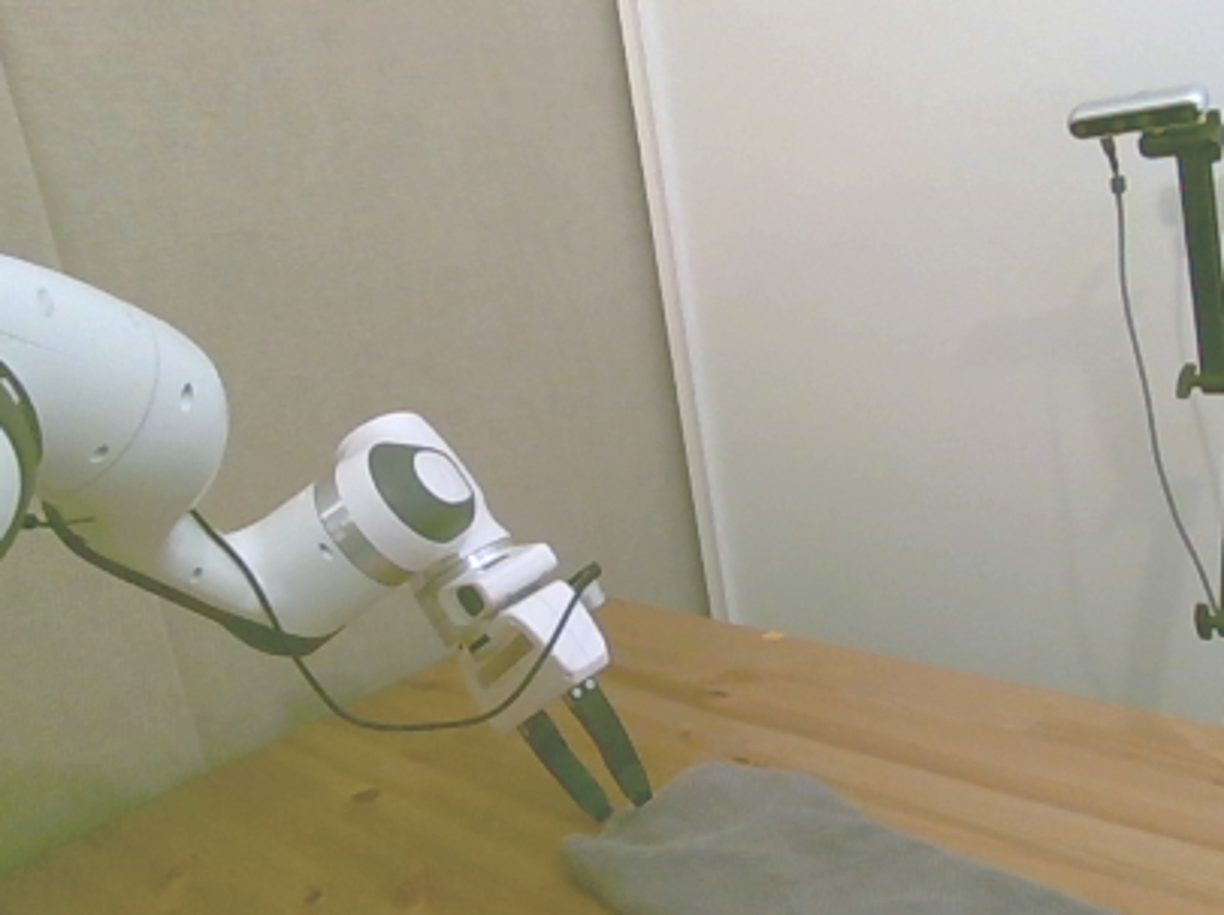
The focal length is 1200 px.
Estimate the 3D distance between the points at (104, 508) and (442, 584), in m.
0.295
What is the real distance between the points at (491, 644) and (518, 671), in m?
0.029
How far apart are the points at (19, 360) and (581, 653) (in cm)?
41.0
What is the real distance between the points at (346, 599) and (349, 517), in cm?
6.1
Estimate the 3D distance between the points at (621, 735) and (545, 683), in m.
0.067
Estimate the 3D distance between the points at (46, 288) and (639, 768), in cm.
50.8
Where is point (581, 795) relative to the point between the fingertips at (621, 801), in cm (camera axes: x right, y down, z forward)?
-3.5, 0.3, 2.9
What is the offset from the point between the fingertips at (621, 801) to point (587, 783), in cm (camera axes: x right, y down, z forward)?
-3.1, -0.5, 3.5
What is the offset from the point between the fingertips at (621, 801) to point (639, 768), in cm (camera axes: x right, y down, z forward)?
1.8, -3.5, -3.5
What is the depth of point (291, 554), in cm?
81.1
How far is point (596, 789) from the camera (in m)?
0.956
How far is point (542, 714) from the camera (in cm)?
95.9
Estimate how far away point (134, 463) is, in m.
0.603
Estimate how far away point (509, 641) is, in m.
0.898
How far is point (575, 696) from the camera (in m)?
0.868
